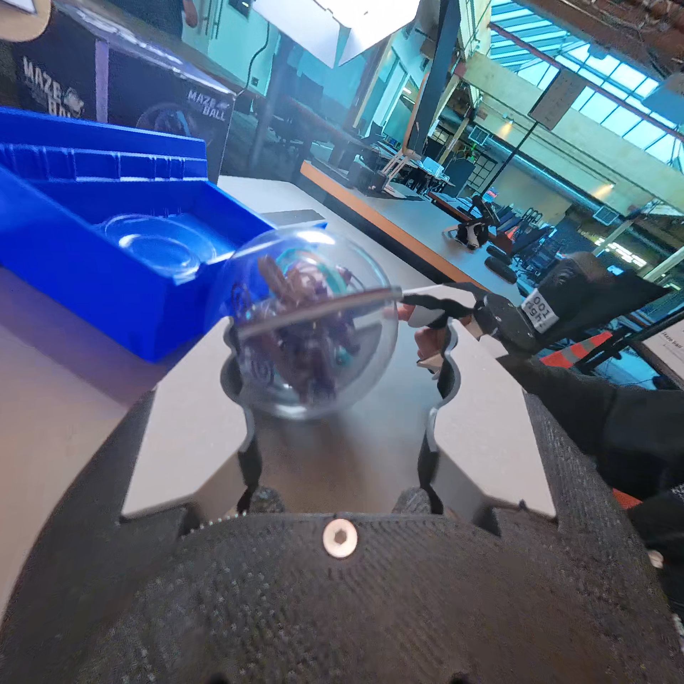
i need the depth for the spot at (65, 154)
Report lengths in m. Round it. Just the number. 0.27
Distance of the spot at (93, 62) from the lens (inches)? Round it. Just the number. 11
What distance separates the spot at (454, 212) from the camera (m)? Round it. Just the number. 2.78
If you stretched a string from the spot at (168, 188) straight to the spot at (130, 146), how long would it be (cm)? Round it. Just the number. 7
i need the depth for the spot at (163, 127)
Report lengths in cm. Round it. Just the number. 36
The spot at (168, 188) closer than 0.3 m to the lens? No
